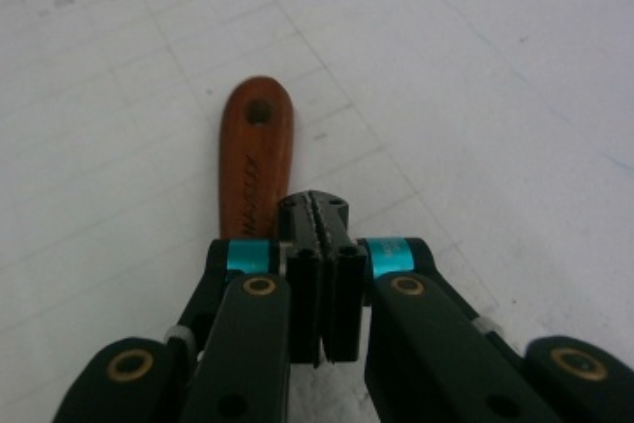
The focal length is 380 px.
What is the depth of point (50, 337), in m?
0.110
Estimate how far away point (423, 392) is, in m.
0.052
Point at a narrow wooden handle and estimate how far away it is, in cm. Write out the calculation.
Pixel: (258, 113)
Edge pixels: (221, 156), (290, 158)
Size in pixels = sqrt((290 - 221)**2 + (158 - 156)**2) = 69 px
Actual size ~ 2.1 cm
Distance from the camera = focal length * actual size / size in pixels = 380 * 2.1 / 69 = 11.6 cm
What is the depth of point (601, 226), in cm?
11.4
